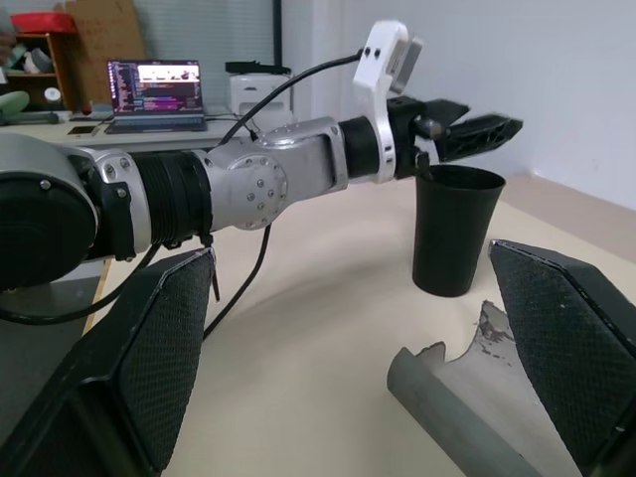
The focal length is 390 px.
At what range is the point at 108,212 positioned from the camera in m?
0.216

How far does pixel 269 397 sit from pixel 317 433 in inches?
1.69

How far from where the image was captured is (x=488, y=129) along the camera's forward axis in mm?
307

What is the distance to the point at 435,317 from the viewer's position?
1.160ft

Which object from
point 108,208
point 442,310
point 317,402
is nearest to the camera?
point 108,208

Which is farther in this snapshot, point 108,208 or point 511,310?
point 108,208

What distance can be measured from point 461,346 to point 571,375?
0.879ft

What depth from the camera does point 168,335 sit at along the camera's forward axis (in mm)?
71

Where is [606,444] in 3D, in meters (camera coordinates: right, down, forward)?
(0.047, 0.033, 0.062)

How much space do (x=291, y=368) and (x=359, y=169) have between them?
6.40 inches

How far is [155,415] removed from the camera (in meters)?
0.065

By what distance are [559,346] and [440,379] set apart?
23.0 cm

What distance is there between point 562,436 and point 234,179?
0.226m

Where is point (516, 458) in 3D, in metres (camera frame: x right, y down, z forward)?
(0.103, 0.113, 0.198)

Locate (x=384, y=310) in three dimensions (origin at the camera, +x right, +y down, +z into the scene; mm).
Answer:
(64, 68, 362)

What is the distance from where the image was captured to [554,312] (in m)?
0.075

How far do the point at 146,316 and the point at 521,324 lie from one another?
0.078 meters

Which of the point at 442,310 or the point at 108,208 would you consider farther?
the point at 442,310

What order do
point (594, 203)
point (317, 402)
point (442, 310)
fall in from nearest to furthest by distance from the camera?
point (317, 402) < point (442, 310) < point (594, 203)

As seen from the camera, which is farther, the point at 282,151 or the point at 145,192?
the point at 282,151

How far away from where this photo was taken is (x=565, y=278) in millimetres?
73

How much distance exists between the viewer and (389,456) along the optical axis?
22.9 cm

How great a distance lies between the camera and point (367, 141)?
0.305 meters
